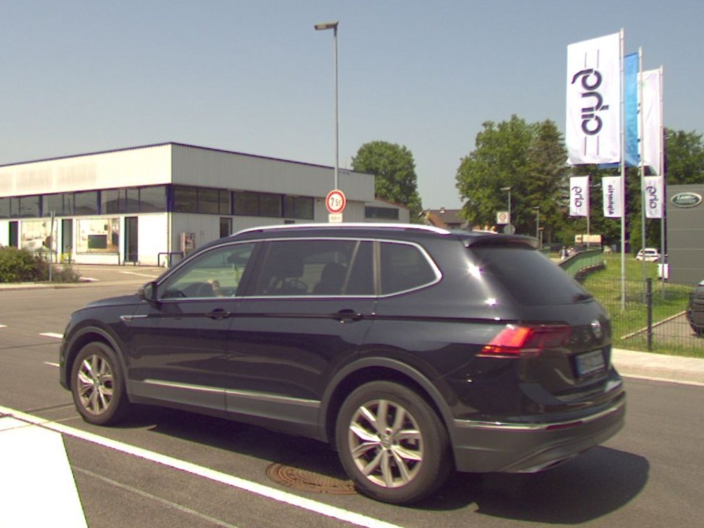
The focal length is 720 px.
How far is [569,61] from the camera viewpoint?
75.0ft

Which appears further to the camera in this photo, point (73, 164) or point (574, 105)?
point (73, 164)

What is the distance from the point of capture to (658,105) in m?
27.1

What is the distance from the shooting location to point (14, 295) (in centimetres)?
2136

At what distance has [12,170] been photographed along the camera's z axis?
44.4 metres

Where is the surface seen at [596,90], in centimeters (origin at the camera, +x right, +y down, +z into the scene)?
(695, -494, 2231)

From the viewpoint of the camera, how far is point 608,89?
22.2 meters

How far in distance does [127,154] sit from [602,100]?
25.5 metres

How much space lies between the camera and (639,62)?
79.9ft

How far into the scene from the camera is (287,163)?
1804 inches

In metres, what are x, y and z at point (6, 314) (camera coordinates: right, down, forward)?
(-7.63, 1.13, 14.95)

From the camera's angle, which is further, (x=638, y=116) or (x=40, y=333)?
(x=638, y=116)

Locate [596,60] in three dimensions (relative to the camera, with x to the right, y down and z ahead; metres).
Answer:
(6.98, -5.80, 22.36)

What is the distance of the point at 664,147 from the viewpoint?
27.0m

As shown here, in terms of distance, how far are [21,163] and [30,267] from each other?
19357 millimetres

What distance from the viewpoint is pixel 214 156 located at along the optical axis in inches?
1566

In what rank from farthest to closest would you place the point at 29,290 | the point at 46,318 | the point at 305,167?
the point at 305,167, the point at 29,290, the point at 46,318

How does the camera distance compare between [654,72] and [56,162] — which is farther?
[56,162]

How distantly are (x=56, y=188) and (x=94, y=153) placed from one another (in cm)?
411

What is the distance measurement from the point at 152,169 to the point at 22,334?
89.3 ft

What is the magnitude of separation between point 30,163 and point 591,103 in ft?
113

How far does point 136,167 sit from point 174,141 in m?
2.96

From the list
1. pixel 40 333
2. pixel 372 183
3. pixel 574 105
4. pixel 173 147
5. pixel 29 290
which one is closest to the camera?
pixel 40 333
